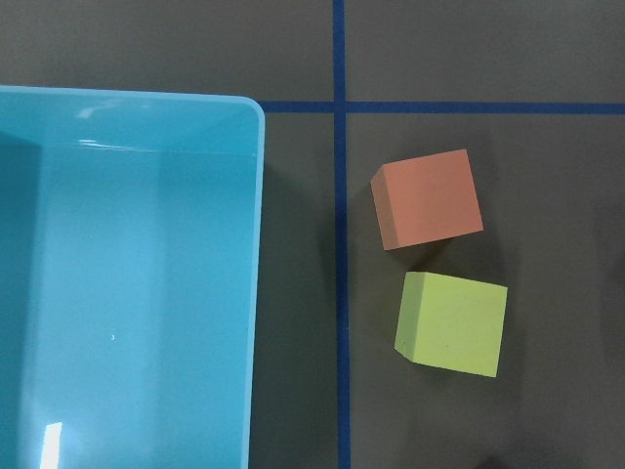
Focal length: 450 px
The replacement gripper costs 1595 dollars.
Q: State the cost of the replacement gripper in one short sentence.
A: The replacement gripper costs 1595 dollars.
Q: Taking depth into account, what's the distance between the point at (525, 258) and the orange cube seen at (427, 197)? In meters, please.
A: 0.122
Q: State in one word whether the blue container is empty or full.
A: Empty
Q: Guess how far the point at (71, 191) is from the lens. In meters, please.
A: 0.369
Q: which one closer to camera, the orange cube seen at (427, 197) or the point at (346, 277)?
A: orange cube seen at (427, 197)
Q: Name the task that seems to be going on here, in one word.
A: Sorting
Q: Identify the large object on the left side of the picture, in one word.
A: Bin
Q: I'd like the distance from the camera to the point at (228, 333). In meters, please.
A: 0.366
